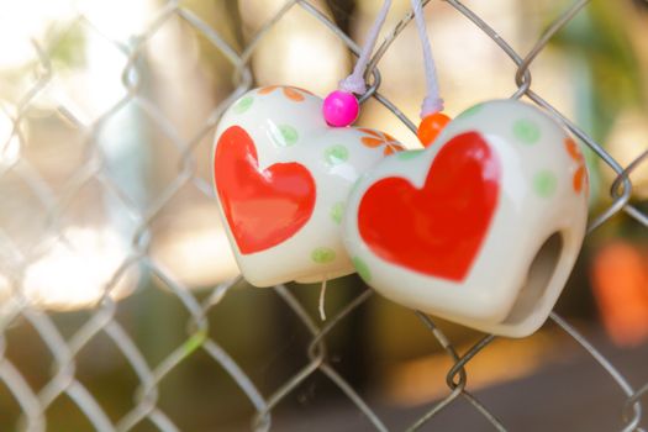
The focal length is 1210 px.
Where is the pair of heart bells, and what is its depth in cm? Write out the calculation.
Position in the image: (406, 205)
Edge pixels: (214, 175), (584, 235)
Span in pixels = sqrt((584 - 214)**2 + (235 - 175)**2) = 375 px
Real span ~ 10.5 cm
Depth = focal length * real span / span in pixels = 1210 * 10.5 / 375 = 33.9 cm
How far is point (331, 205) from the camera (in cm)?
35.7
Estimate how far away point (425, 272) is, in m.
0.334
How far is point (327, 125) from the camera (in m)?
0.368
